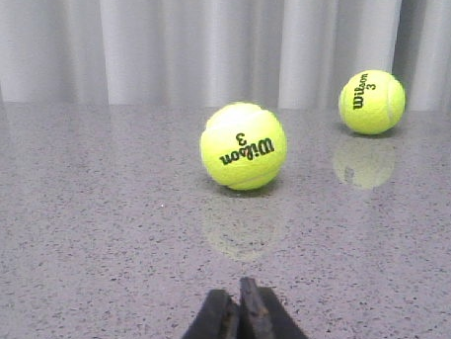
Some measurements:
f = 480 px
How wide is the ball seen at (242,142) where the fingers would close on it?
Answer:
6.4 cm
